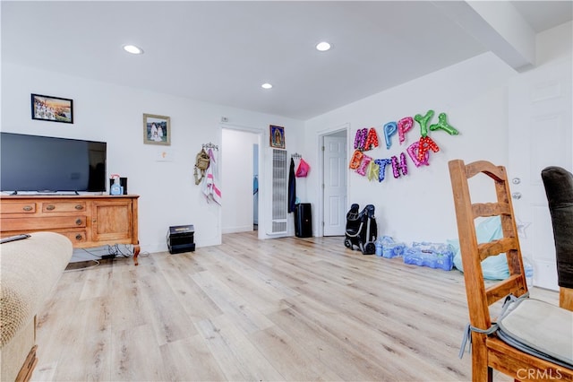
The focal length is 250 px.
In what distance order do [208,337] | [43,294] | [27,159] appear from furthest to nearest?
[27,159]
[208,337]
[43,294]

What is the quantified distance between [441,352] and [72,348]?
2.08 metres

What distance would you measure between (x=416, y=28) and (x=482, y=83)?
116 cm

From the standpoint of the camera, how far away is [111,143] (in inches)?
140

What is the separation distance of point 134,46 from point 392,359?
11.4 ft

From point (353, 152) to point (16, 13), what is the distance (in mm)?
4165

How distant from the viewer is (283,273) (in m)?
2.79

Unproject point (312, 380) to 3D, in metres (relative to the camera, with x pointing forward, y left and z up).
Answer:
(1.20, -0.13, -0.90)

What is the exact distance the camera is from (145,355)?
1394 millimetres

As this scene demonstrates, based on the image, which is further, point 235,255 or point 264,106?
point 264,106

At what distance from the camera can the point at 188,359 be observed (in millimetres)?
1364

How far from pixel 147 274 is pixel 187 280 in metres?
0.54

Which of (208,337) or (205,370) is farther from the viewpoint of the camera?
(208,337)

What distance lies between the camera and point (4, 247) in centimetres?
57

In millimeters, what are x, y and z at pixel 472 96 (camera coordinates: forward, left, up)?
(2932, -2154, 1095)

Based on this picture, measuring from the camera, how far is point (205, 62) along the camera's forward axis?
2.98m

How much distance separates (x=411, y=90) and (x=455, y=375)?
3369 millimetres

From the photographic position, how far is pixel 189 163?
414 cm

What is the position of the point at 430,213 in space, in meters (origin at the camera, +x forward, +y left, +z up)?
(3.31, -1.88, -0.30)

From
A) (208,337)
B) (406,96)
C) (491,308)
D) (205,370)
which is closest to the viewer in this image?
(205,370)

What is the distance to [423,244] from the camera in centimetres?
331

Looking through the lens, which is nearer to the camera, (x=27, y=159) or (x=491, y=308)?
(x=491, y=308)

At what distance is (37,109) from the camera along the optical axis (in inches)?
123
